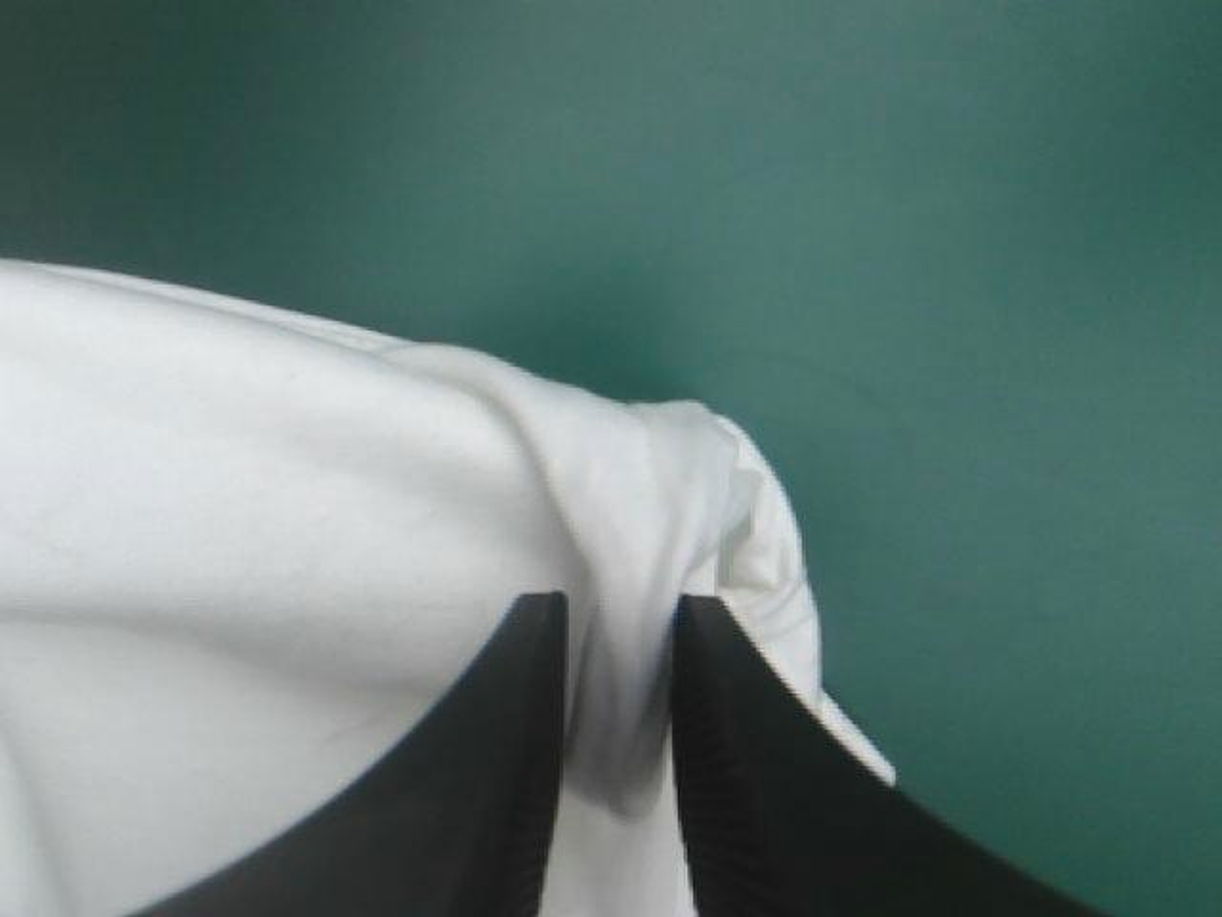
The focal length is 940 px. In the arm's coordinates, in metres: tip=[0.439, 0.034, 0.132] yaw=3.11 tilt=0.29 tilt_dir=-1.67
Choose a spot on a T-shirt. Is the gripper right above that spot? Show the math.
T-shirt: pixel (289, 518)
Going straight down, the gripper lands at: (619, 662)
Error right in the picture ≈ -0.050 m
Error up in the picture ≈ 0.013 m
Picture right, in the arm's axes = (cos(yaw), sin(yaw)) = (cos(3.11), sin(3.11)) = (-1.000, 0.032)
Picture up, in the arm's axes = (-sin(yaw), cos(yaw)) = (-0.032, -1.000)
Move = error right × picture right + error up × picture up = -0.050 × (-1.000, 0.032) + 0.013 × (-0.032, -1.000) = (0.050, -0.015) m
Target = tip + move = (0.439, 0.034) + (0.050, -0.015) = (0.489, 0.019) m
Length of the move = √(0.050² + (-0.015)²) = 0.052 m
Lined up (within 0.02 m)? 0.052 ≥ 0.02, so no
